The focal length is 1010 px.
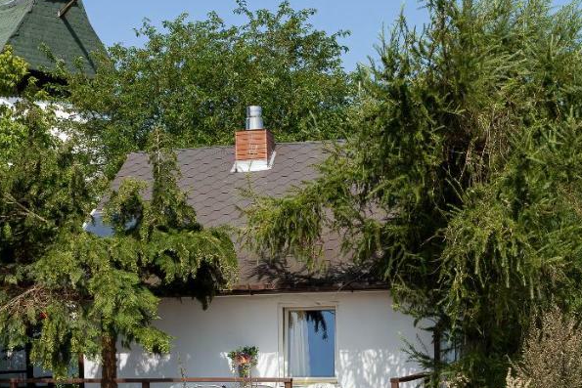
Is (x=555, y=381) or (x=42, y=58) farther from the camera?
(x=42, y=58)

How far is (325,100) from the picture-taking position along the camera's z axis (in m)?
32.4

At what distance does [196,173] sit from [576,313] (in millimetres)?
8674

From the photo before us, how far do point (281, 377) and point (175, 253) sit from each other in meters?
2.89

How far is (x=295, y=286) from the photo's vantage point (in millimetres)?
14035

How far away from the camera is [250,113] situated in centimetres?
1819

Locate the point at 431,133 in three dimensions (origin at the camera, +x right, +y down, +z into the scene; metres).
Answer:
(1.59, -0.68, 11.48)

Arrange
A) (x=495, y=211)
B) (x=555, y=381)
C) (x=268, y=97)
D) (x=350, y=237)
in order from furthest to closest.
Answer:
(x=268, y=97) → (x=350, y=237) → (x=495, y=211) → (x=555, y=381)

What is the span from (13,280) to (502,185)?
5.82 meters

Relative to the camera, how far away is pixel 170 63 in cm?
3183

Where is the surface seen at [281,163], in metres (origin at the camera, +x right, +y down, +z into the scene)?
(-0.17, -0.53, 17.81)

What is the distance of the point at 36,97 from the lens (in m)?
28.7

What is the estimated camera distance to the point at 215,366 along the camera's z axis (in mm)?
14629

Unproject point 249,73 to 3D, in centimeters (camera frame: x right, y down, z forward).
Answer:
(-126, -368, 3136)

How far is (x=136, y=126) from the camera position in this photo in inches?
1254

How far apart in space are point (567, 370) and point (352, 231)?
5.15 meters

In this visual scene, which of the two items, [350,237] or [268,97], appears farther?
[268,97]

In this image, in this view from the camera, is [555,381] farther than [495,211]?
No

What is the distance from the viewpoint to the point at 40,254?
1246cm

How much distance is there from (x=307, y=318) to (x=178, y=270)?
3.04m

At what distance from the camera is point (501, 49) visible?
12.1 m

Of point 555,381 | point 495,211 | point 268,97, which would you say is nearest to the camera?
point 555,381

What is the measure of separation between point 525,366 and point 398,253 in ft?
12.7
